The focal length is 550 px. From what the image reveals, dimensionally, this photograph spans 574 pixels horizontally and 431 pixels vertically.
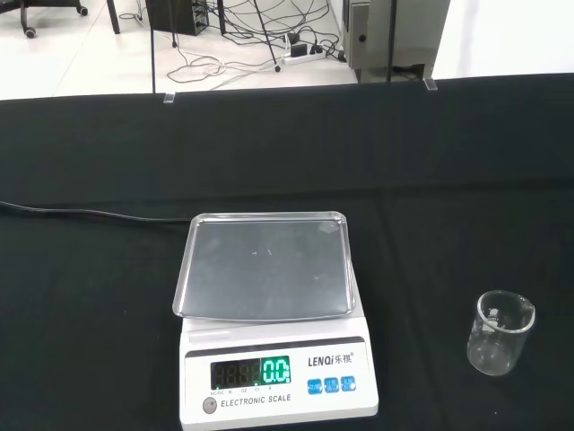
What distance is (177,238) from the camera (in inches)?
28.78

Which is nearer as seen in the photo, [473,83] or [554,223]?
[554,223]

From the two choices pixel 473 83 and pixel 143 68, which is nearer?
pixel 473 83

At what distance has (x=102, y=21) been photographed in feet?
9.719

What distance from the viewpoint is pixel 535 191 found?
80.6 centimetres

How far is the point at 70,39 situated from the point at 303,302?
269.2cm

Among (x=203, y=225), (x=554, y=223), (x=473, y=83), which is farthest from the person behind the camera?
(x=473, y=83)

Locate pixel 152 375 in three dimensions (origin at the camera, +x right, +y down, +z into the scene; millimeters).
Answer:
(-142, 165, 571)

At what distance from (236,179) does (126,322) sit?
29.2cm

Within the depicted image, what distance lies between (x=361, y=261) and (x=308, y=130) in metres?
0.323

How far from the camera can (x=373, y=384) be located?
0.525 meters

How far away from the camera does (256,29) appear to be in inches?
114.18

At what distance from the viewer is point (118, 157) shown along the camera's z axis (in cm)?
87.5

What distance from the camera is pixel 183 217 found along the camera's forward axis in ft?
2.502

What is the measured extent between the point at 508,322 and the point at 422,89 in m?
0.597

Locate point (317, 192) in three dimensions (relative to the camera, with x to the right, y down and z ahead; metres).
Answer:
(0.041, -0.035, 0.806)

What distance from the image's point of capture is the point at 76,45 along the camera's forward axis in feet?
8.960

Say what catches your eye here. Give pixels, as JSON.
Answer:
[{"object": "beaker", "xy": [500, 332]}]
